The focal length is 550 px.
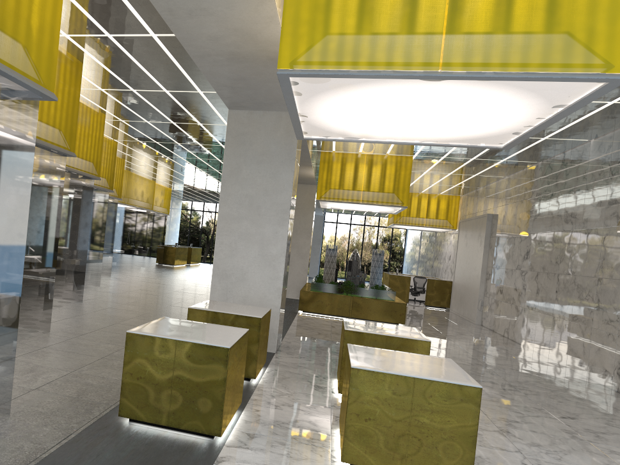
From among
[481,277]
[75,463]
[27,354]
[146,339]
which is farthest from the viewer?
[481,277]

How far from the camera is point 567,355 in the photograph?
16.2 metres

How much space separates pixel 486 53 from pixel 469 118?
174 centimetres

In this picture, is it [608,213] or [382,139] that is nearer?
[382,139]

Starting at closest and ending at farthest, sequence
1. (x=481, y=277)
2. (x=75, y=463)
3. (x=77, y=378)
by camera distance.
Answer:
(x=75, y=463) → (x=77, y=378) → (x=481, y=277)

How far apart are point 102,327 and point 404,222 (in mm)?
21183

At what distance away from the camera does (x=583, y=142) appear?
653 inches

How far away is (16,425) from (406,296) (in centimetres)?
2629

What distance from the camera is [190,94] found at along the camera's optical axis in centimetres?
1337

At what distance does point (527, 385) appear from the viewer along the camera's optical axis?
12809mm

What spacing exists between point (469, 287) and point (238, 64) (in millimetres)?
19590

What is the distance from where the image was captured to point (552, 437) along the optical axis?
9007 mm

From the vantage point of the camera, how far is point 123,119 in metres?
16.6

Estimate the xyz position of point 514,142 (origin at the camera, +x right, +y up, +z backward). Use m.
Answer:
(2.72, 1.24, -8.48)

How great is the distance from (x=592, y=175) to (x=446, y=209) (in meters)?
14.8

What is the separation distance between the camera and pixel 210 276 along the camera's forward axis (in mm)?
34329

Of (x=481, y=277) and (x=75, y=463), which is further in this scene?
(x=481, y=277)

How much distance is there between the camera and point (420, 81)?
5.92 m

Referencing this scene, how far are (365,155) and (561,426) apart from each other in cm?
1214

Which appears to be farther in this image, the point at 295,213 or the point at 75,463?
the point at 295,213

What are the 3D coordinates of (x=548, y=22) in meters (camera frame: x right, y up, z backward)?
(2.07, 1.89, -5.64)

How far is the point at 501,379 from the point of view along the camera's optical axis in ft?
42.8

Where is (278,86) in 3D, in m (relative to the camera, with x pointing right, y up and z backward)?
(-0.60, 2.75, -10.48)
